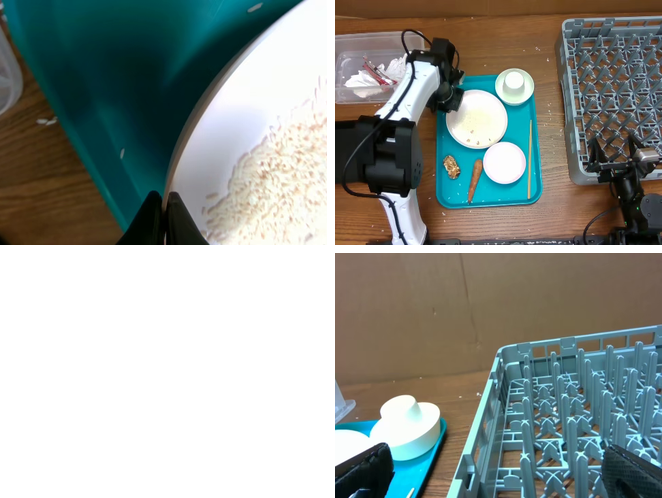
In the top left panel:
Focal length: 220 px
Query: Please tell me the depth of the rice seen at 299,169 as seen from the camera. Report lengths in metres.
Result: Estimated at 0.112 m.
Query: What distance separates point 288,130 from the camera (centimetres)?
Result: 10.7 cm from the camera.
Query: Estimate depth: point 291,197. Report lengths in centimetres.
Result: About 11.2 cm.
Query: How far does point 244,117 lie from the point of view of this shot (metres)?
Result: I'd say 0.103 m.
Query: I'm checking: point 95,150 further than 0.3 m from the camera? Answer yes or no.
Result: no
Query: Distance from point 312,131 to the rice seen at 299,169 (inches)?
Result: Best guess: 0.8 in.
